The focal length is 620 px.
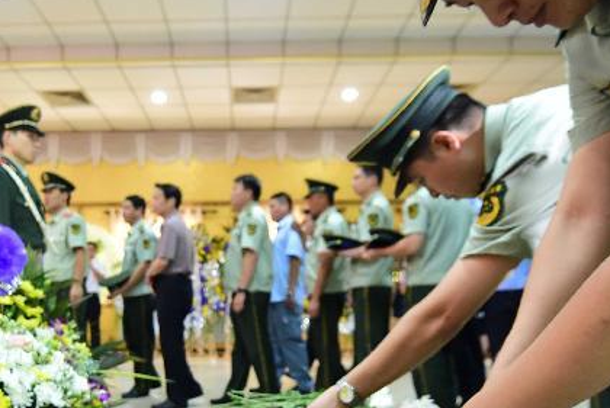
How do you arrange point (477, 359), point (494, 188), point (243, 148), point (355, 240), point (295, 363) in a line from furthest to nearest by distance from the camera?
point (243, 148) > point (295, 363) > point (355, 240) > point (477, 359) > point (494, 188)

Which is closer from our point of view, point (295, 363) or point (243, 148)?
point (295, 363)

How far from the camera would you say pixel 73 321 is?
2.00 metres

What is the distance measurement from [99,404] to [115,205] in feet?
24.4

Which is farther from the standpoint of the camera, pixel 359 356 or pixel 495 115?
pixel 359 356

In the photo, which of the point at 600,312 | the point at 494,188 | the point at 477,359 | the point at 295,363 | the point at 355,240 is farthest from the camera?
the point at 295,363

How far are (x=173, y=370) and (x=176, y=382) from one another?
138 mm

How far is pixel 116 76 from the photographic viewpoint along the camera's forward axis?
21.6 feet

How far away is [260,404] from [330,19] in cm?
486

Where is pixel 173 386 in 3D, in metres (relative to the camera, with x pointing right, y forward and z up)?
(-0.94, 4.24, -1.30)

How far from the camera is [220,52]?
628 centimetres

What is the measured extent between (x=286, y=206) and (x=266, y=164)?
151 inches

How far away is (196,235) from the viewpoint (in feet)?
28.5

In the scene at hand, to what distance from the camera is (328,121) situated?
8.86m

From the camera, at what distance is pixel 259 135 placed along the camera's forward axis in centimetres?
913

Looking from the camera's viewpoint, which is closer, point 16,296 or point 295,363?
point 16,296

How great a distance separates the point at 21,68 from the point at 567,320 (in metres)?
6.50

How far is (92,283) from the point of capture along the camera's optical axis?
6.07 metres

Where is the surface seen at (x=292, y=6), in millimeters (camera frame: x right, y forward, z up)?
(-145, 5582, 1634)

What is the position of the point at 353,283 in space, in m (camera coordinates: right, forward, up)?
(0.30, 4.11, -0.53)

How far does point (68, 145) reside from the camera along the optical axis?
28.5 ft

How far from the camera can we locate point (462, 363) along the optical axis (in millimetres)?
3128

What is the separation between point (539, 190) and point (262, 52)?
5.07 m
